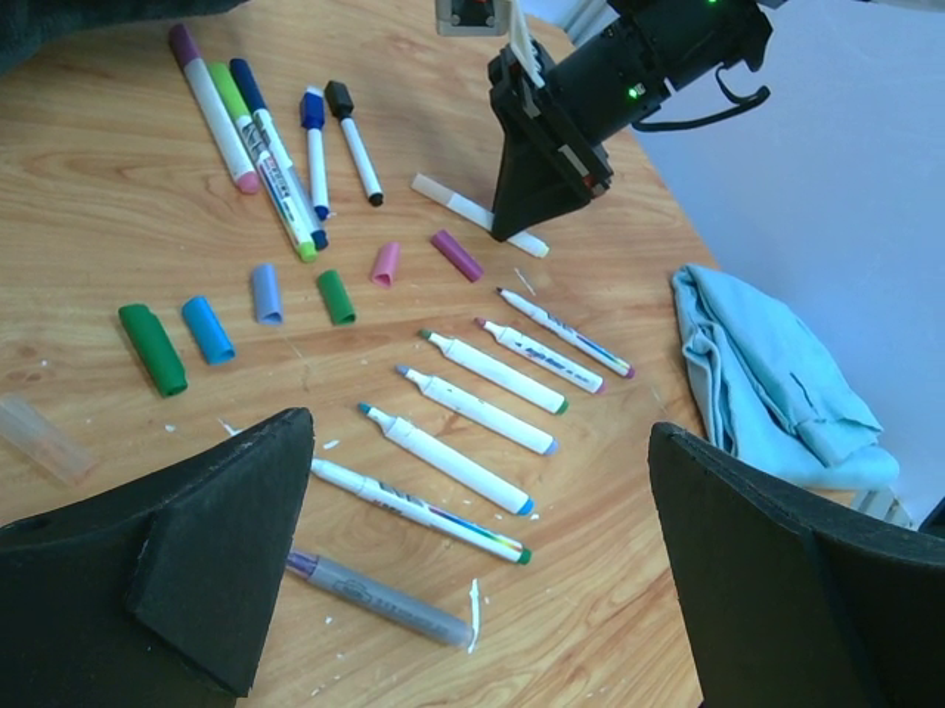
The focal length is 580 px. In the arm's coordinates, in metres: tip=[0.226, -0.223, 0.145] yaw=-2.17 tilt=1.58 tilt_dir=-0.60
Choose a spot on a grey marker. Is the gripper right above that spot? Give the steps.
Grey marker: pixel (377, 595)
Where the gripper would land: (298, 572)
Error right in the image ≈ 0.034 m
Error up in the image ≈ -0.002 m
Image right, in the arm's axes = (cos(yaw), sin(yaw)) = (cos(-2.17), sin(-2.17)) = (-0.564, -0.826)
Image up, in the arm's axes = (-sin(yaw), cos(yaw)) = (0.826, -0.564)
Move = error right × image right + error up × image up = 0.034 × (-0.564, -0.826) + (-0.002) × (0.826, -0.564) = (-0.021, -0.027) m
New position = tip + move = (0.226, -0.223) + (-0.021, -0.027) = (0.205, -0.250) m
Length of the move = √((-0.021)² + (-0.027)²) = 0.034 m
Lined up (within 0.02 m)? 0.034 ≥ 0.02, so no
